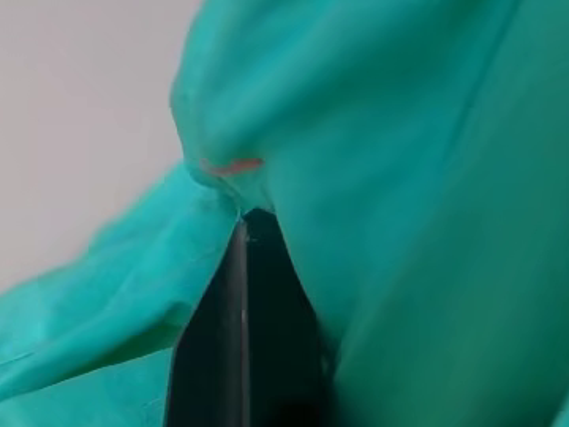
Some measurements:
* **more distant of point (22, 320) / point (348, 228):** point (22, 320)
* **range to point (470, 375):** 7.2 cm
* **Euclidean point (348, 228)–point (340, 162):** 0.8 cm
* **farther from viewpoint point (455, 340) vs point (16, 279):** point (16, 279)
* **point (278, 331) depth from viewpoint:** 6.8 cm
